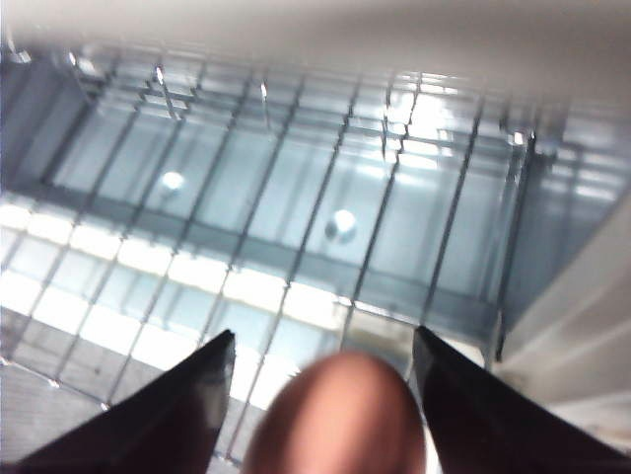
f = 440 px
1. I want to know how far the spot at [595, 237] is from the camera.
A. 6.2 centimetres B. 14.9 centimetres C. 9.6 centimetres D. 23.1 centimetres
C. 9.6 centimetres
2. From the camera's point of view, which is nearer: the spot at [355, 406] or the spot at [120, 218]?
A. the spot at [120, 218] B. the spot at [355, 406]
B. the spot at [355, 406]
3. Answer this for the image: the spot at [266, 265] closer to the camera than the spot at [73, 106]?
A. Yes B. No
A. Yes
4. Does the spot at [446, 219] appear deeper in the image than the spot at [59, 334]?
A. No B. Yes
A. No
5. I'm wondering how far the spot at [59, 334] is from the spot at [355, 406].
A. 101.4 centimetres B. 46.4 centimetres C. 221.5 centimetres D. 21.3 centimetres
D. 21.3 centimetres
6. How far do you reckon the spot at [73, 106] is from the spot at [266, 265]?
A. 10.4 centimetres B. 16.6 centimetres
B. 16.6 centimetres
